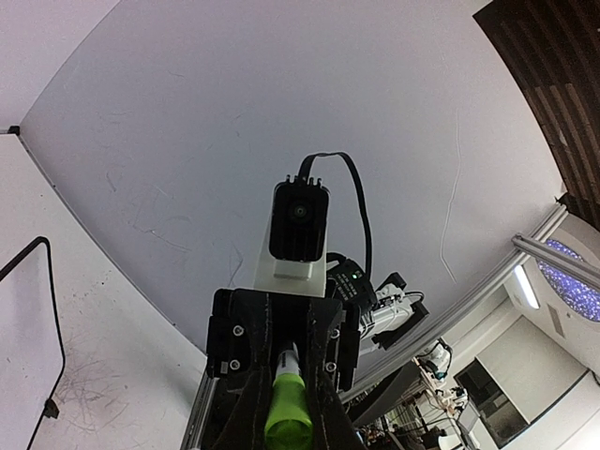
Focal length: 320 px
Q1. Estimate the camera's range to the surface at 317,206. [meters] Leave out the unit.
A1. 0.205

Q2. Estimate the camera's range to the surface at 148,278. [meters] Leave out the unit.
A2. 0.647

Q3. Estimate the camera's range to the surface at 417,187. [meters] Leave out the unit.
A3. 0.626

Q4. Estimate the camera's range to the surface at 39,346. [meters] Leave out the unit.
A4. 0.258

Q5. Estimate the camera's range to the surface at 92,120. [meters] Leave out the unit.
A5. 0.592

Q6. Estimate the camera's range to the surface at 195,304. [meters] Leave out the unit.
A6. 0.667

